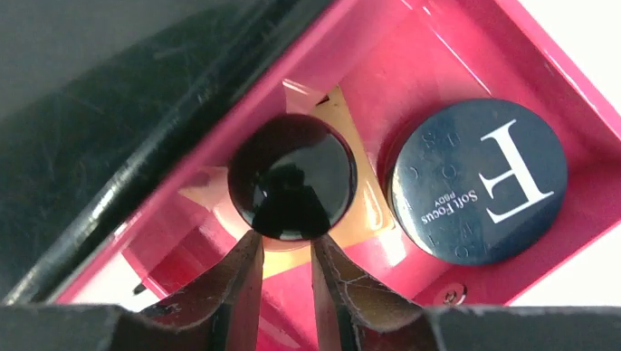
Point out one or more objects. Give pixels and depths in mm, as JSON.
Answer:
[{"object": "small dark round jar", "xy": [476, 180], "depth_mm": 147}]

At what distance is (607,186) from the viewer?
148 millimetres

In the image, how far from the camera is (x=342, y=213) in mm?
90

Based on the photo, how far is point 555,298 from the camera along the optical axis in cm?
23.4

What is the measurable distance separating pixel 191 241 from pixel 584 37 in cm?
23.7

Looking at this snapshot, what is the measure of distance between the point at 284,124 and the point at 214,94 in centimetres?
2.3

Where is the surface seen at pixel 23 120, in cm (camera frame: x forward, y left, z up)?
(7.0, 5.4, 1.0)

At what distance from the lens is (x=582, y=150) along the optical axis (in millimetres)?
162

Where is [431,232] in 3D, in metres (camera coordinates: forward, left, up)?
(0.151, -0.046, -0.022)

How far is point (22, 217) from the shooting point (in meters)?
0.070

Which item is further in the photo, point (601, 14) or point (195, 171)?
point (601, 14)

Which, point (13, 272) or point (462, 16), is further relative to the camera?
point (462, 16)

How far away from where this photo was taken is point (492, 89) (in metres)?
0.165

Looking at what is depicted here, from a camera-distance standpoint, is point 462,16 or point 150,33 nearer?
point 150,33

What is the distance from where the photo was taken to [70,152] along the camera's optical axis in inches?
2.71

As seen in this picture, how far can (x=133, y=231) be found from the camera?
0.076 metres

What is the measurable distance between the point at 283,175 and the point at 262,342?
0.410 feet

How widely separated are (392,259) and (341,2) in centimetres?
13.8
